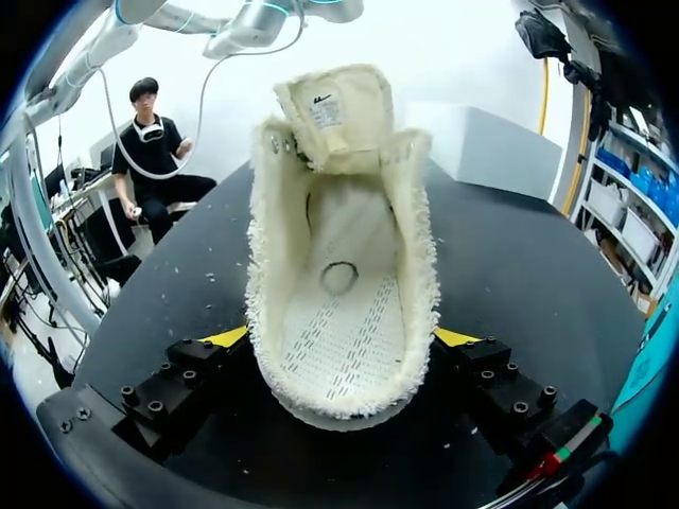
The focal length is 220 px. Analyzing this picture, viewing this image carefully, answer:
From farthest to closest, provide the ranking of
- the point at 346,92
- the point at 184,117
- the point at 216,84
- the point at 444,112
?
the point at 184,117
the point at 216,84
the point at 444,112
the point at 346,92

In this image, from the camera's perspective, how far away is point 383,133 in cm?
14.6

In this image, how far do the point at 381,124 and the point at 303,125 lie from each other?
0.06 metres

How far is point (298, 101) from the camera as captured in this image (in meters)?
0.13

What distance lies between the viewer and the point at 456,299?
13.9 centimetres

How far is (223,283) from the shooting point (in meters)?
0.14

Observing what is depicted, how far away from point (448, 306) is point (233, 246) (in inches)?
6.91

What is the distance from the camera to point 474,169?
1.085ft

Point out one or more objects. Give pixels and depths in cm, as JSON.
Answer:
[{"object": "shoe", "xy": [341, 286], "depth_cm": 13.0}]

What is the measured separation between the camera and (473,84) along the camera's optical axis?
1.02m

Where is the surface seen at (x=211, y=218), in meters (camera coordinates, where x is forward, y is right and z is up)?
(0.222, -0.146, 0.038)

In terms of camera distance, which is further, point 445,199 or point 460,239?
point 445,199

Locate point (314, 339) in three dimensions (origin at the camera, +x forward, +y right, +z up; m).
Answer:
(0.099, -0.012, -0.041)

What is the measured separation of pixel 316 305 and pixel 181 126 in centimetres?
193.7

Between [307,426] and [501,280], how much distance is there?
0.576 ft

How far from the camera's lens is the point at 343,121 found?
0.505 feet

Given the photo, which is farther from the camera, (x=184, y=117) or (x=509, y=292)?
(x=184, y=117)

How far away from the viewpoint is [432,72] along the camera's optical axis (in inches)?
40.06
